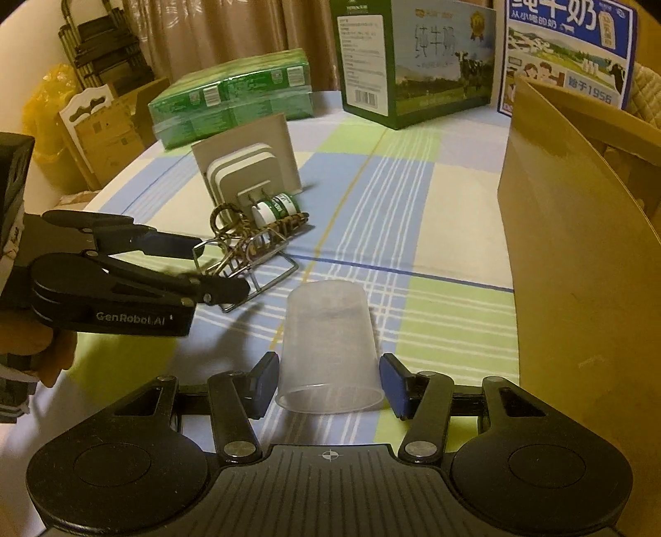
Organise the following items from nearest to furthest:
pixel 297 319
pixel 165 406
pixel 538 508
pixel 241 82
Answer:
pixel 538 508
pixel 165 406
pixel 297 319
pixel 241 82

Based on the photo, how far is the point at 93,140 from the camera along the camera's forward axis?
2.872ft

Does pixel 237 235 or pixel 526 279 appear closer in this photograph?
pixel 526 279

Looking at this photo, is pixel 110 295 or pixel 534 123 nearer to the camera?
pixel 110 295

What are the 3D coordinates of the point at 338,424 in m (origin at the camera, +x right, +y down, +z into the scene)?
(0.004, 0.075, 0.155)

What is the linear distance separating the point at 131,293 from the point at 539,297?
21.0cm

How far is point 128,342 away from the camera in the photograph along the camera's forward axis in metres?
0.20

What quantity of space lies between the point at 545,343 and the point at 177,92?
21.29 inches

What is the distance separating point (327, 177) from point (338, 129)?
0.437ft

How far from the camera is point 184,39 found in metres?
1.10

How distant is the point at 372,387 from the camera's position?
0.397 feet

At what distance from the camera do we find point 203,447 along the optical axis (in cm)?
14.0

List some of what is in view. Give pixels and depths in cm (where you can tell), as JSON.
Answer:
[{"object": "clear plastic cup", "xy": [328, 349]}, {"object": "cardboard box", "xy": [577, 269], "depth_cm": 9.9}, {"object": "checked tablecloth", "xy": [434, 214], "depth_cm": 25.9}]

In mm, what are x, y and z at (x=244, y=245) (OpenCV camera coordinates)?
(-68, -32, 236)

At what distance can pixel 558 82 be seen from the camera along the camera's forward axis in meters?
0.29

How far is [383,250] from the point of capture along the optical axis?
23.7 centimetres

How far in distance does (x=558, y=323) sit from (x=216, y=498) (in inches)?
5.75

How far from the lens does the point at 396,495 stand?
0.145 ft
